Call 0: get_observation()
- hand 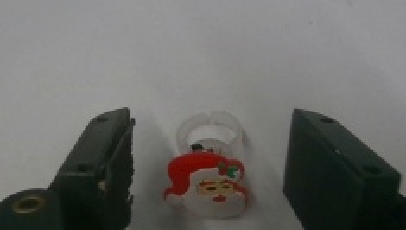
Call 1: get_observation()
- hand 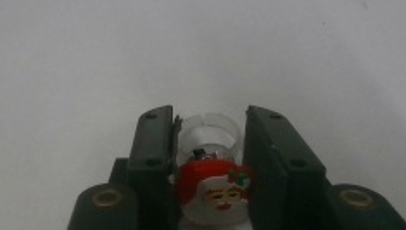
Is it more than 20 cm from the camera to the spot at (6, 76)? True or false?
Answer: false
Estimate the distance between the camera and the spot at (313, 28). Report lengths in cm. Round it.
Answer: 14 cm
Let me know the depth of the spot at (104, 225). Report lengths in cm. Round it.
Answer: 6 cm
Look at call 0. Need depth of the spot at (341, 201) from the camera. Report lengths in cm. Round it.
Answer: 7 cm
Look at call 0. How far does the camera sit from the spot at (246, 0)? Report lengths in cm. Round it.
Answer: 15 cm
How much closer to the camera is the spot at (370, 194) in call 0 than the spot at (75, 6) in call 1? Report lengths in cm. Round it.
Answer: 7 cm
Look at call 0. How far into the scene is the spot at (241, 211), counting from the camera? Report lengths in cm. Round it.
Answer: 11 cm
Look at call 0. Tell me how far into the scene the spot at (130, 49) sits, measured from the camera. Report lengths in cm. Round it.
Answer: 14 cm
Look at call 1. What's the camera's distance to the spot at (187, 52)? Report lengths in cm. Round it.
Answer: 13 cm
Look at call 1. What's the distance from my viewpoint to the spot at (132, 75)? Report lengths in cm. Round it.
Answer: 13 cm
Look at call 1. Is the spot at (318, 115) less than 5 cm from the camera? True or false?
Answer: false
